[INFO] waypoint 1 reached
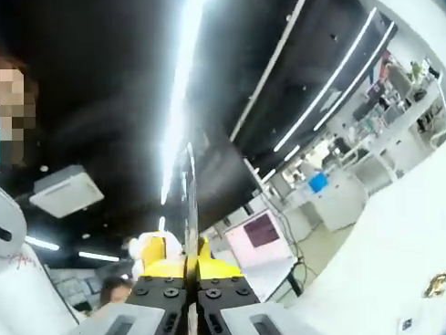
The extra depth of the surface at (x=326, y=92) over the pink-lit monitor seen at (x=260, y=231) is 11.1 ft.
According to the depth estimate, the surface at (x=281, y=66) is 9.6 ft from the camera.
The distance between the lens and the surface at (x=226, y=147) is 2.1 ft.
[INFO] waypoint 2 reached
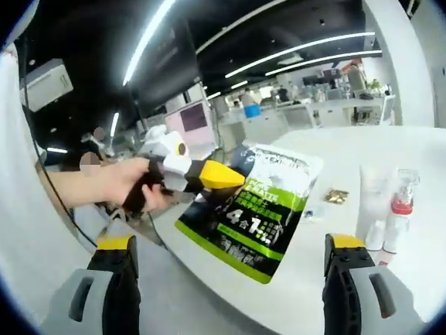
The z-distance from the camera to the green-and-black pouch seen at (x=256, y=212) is 0.5 ft.
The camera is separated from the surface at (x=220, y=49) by 10.8 ft.
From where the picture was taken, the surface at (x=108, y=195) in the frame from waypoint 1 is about 10.0 ft away.
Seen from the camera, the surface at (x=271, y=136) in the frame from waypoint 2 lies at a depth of 9.0 ft.
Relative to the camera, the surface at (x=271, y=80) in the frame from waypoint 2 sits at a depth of 14.6 ft.
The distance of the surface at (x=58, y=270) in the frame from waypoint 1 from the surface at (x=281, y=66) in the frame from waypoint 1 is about 24.6 ft.
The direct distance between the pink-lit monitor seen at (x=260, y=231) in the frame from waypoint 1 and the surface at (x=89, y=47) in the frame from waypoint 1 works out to 6.6 ft.
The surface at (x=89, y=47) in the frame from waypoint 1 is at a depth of 4.0 ft.
